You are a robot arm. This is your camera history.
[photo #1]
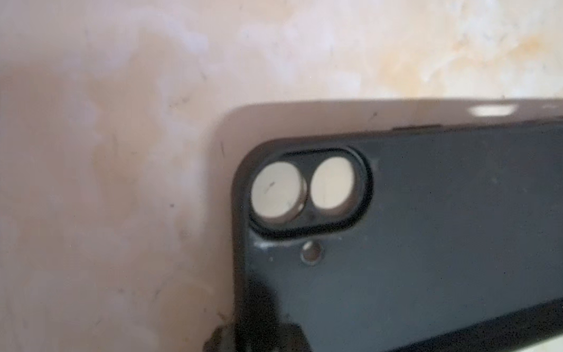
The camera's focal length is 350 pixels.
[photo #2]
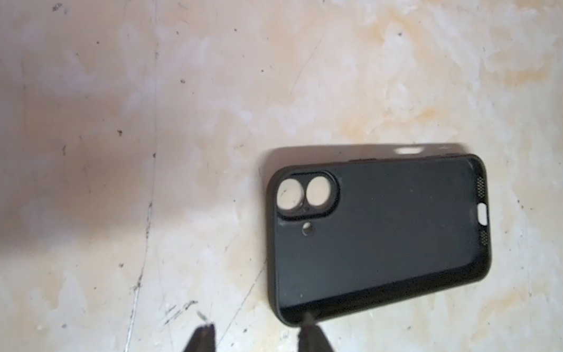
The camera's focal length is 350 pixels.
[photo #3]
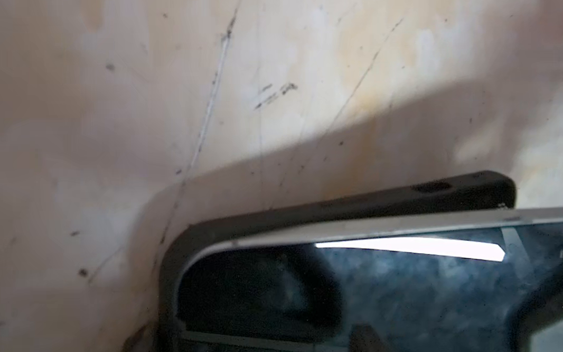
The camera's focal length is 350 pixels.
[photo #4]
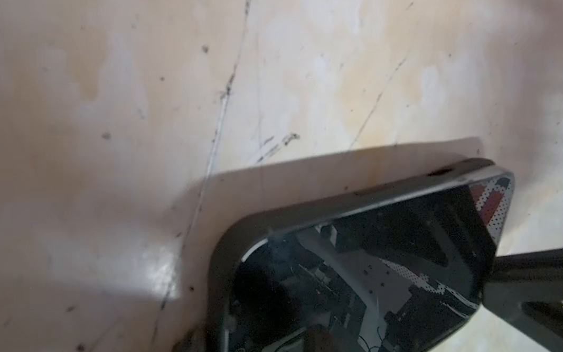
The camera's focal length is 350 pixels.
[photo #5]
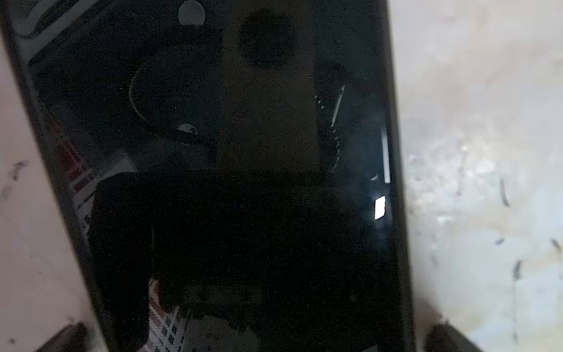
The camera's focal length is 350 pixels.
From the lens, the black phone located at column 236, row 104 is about eighty-one millimetres away.
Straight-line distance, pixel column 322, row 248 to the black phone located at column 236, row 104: forty millimetres.
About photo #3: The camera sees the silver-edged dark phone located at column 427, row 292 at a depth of one hundred fourteen millimetres.
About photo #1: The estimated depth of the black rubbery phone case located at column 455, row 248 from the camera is one hundred twenty-six millimetres.
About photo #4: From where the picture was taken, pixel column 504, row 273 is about one hundred seventy-four millimetres away.
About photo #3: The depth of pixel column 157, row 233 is ninety-two millimetres.
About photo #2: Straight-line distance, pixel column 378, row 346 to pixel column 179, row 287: one hundred twenty millimetres.
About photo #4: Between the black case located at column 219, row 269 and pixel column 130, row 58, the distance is fifty-three millimetres.
